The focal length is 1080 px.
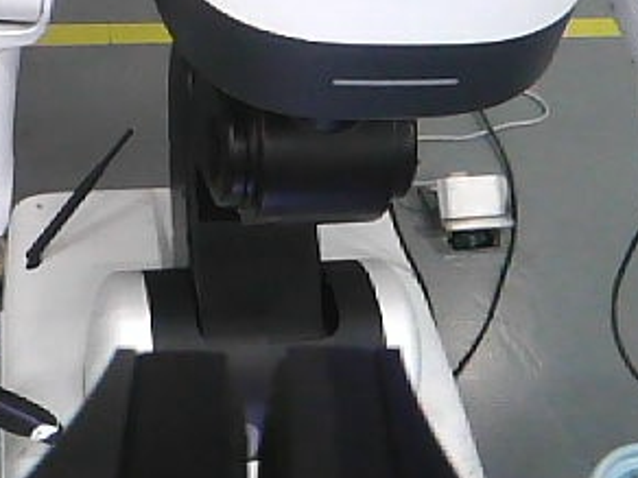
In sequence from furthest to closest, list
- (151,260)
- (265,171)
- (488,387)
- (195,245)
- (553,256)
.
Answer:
(553,256)
(488,387)
(151,260)
(195,245)
(265,171)

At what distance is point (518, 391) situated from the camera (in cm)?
147.4

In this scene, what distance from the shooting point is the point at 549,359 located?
152.1 centimetres

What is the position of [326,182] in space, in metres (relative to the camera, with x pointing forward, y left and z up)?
(0.746, -0.005, 0.039)

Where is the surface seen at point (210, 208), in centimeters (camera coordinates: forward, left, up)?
(96.3, 9.8, 2.7)

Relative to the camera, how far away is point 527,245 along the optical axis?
5.430ft

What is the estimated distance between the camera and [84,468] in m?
0.10

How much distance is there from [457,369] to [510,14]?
92.1 cm

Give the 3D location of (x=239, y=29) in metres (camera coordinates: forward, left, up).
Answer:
(0.574, 0.043, 0.113)

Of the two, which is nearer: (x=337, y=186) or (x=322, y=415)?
(x=322, y=415)

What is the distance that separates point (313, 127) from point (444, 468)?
641 mm

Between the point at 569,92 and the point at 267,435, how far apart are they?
1.89m

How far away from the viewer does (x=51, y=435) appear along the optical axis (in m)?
0.89

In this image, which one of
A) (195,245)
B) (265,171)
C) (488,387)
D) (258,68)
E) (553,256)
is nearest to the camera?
(258,68)

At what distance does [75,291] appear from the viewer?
1066 mm

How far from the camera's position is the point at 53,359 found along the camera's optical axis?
101.5cm

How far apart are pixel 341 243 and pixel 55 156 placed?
59.6 cm

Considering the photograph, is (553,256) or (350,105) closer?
(350,105)

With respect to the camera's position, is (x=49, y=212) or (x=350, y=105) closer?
(x=350, y=105)

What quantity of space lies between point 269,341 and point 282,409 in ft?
2.75

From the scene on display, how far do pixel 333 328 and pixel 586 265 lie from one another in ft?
2.58

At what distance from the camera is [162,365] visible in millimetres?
113

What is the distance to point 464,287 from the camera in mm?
1586
